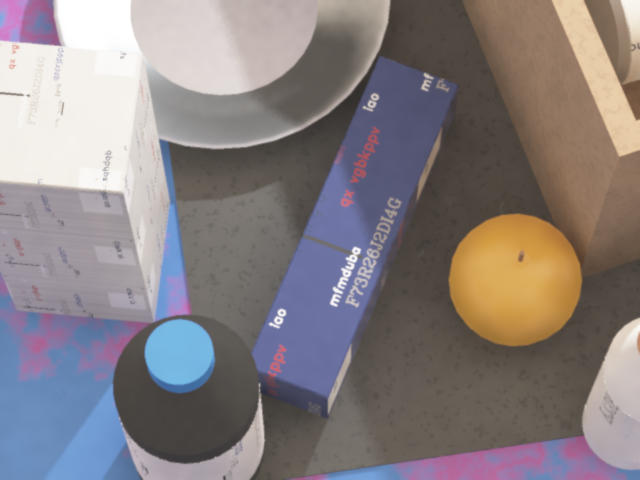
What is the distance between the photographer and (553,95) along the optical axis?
1.07 m

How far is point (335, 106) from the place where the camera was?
1152 millimetres

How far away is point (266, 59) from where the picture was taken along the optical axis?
1.18m

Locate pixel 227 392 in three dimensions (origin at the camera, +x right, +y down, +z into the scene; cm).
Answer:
(-4.2, 6.9, 98.5)

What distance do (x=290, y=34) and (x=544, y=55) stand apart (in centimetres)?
18.2

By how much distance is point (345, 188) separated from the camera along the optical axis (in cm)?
111.9

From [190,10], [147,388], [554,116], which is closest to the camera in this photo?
[147,388]

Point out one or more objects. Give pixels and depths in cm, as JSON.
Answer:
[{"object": "box", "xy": [353, 236], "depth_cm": 111.0}]

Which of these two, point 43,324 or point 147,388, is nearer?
point 147,388

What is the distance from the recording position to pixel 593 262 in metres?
1.12

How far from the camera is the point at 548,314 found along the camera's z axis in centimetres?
108.5

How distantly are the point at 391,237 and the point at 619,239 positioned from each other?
0.12 metres

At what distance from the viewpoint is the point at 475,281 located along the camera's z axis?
1.09 meters

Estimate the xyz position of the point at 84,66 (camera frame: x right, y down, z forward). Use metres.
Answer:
(-0.106, -0.078, 0.982)

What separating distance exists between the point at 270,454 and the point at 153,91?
0.685 feet

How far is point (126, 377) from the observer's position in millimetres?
994

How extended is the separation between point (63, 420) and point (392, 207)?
0.20m

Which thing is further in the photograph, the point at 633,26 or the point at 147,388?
the point at 633,26
